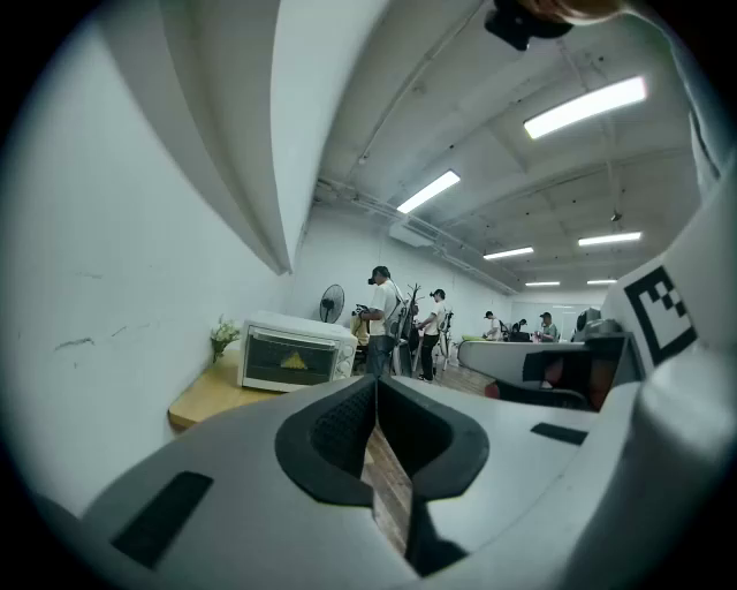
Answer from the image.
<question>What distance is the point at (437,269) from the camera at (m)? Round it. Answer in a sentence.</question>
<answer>The point at (437,269) appears at a camera distance of 4.3 meters.</answer>
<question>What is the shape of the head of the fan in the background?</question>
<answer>The head of the fan is round.</answer>
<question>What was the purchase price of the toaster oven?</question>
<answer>The photo cannot show that.</answer>
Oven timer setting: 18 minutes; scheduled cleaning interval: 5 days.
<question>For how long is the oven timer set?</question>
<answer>The oven timer is set for 18 minutes.</answer>
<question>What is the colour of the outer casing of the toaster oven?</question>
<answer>The outer casing of the toaster oven is white.</answer>
